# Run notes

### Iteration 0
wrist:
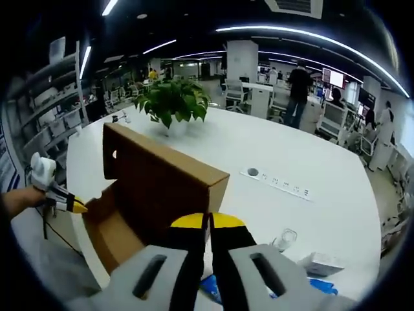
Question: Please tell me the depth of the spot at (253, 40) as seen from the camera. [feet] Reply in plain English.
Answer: The distance from the camera to the spot at (253, 40) is 12.4 feet.


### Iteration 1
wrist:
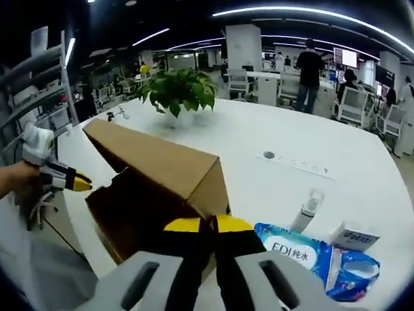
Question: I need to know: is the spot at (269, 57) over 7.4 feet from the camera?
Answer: Yes.

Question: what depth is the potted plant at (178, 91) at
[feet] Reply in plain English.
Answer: The camera sees the potted plant at (178, 91) at a depth of 2.0 feet.

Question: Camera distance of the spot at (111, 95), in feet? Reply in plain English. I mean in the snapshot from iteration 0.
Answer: The distance between the lens and the spot at (111, 95) is 14.3 feet.

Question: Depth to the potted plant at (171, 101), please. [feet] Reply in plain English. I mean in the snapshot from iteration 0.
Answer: The depth at the potted plant at (171, 101) is 1.8 feet.

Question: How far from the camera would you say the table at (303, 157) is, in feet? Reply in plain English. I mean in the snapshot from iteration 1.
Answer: Seen from the camera, the table at (303, 157) lies at a depth of 1.6 feet.

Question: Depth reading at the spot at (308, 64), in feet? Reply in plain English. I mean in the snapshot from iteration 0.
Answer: The spot at (308, 64) sits 10.6 feet from the camera.

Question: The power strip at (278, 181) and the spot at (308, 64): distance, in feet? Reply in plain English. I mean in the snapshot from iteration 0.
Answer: distance from the power strip at (278, 181) to the spot at (308, 64) is roughly 18.7 feet

